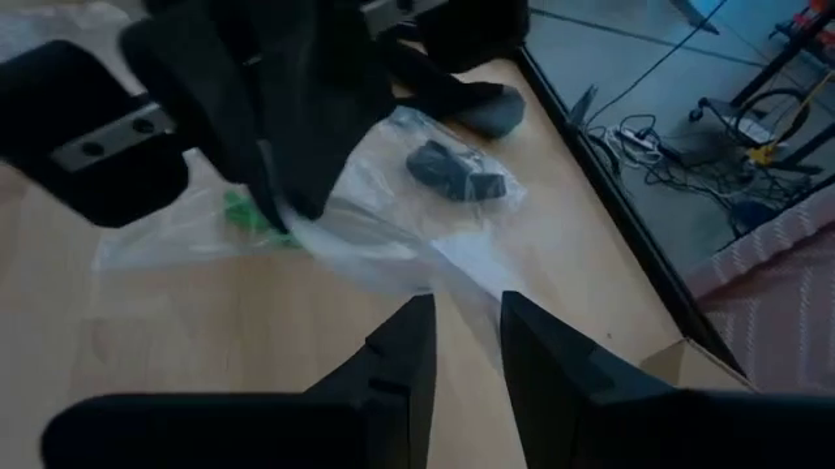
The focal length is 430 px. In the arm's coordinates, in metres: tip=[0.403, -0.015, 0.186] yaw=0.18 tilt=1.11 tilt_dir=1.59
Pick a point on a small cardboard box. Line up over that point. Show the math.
Small cardboard box: at (683, 365)
Where the gripper would land: below the image
Offset right in the image ≈ 0.237 m
Offset up in the image ≈ 0.077 m
Image right, in the arm's axes = (cos(yaw), sin(yaw)) = (cos(0.18), sin(0.18)) = (0.984, 0.179)
Image up, in the arm's axes = (-sin(yaw), cos(yaw)) = (-0.179, 0.984)
Move = offset right × image right + offset up × image up = 0.237 × (0.984, 0.179) + 0.077 × (-0.179, 0.984) = (0.219, 0.118) m
New position = tip + move = (0.403, -0.015) + (0.219, 0.118) = (0.622, 0.103) m
Distance to move = √(0.219² + 0.118²) = 0.249 m
Lined up already (within 0.02 m)? 0.249 ≥ 0.02, so no
